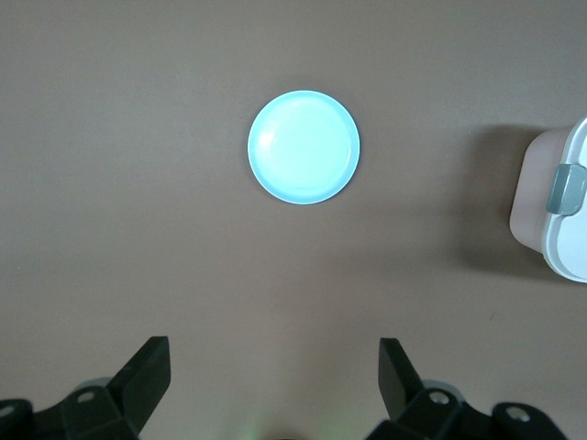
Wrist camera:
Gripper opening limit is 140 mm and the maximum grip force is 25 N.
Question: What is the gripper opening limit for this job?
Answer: The gripper opening limit is 140 mm.

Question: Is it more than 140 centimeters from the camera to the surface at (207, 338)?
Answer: no

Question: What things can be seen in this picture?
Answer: A round light-blue disc, part of a white container with a grey-blue clip, and two black gripper fingers are on or above a plain greyish surface.

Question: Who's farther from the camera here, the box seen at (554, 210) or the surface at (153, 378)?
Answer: the box seen at (554, 210)

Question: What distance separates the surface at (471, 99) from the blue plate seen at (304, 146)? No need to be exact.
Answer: 29 centimeters

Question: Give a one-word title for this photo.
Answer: Workspace

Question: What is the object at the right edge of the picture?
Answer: A white lidded container

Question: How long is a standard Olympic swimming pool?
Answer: A standard Olympic swimming pool is 50 metres long.

